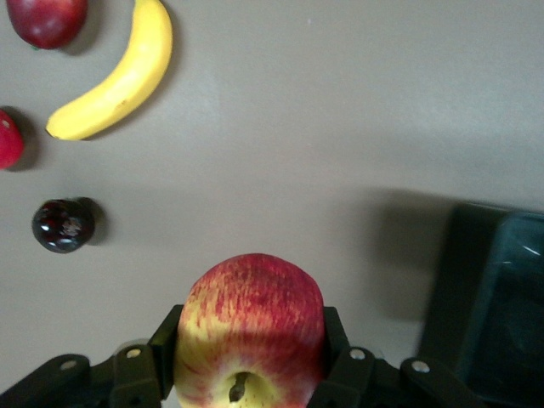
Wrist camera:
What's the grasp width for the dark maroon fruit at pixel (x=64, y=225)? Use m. 0.059 m, roughly.
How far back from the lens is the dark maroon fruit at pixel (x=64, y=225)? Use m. The dark maroon fruit at pixel (x=64, y=225) sits about 0.355 m away.
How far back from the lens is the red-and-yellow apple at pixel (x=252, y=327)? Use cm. The camera is 11.8 cm from the red-and-yellow apple at pixel (x=252, y=327).
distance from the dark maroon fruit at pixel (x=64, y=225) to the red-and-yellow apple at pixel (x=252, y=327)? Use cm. Around 32.4 cm.
